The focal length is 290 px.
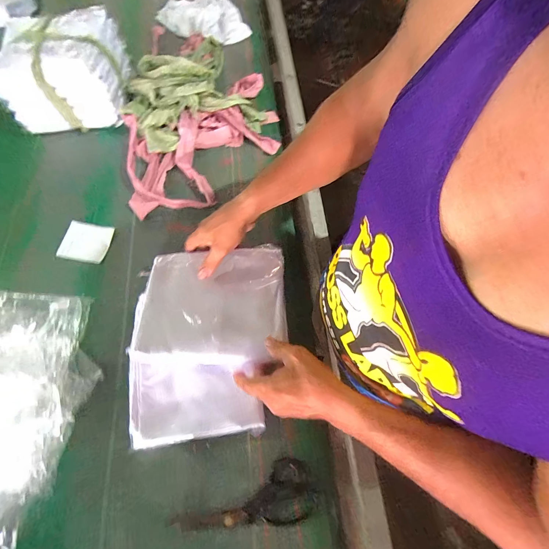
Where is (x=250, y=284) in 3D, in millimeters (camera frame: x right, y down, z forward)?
(-41, 17, 488)

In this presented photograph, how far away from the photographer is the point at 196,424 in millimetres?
426

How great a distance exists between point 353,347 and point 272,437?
214 mm

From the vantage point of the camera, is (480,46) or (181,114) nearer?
(480,46)

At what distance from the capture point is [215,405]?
17.23 inches

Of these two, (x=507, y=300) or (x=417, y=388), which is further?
(x=417, y=388)

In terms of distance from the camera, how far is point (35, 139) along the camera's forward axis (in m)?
0.649

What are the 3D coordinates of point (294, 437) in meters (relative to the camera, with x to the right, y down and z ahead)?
(0.029, 0.257, 0.452)

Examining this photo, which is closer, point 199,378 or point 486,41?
point 486,41

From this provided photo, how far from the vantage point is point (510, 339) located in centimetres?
18.6

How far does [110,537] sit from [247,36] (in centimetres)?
117.8

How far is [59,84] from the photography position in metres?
0.591

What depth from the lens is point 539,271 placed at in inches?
6.76

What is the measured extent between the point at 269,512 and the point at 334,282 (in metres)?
0.337

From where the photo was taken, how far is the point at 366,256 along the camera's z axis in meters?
0.308

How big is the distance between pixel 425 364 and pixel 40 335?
1.936 ft

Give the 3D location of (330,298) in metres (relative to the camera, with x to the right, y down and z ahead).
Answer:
(0.072, 0.033, 0.388)

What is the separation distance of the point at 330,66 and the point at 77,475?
2.407 m

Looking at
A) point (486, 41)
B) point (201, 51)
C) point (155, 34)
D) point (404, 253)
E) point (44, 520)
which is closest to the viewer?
point (486, 41)

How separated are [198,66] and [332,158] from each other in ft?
1.661

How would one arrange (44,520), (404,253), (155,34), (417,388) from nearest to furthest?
1. (404,253)
2. (417,388)
3. (44,520)
4. (155,34)

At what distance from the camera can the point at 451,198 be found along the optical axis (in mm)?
210

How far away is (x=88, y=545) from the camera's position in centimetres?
38.9
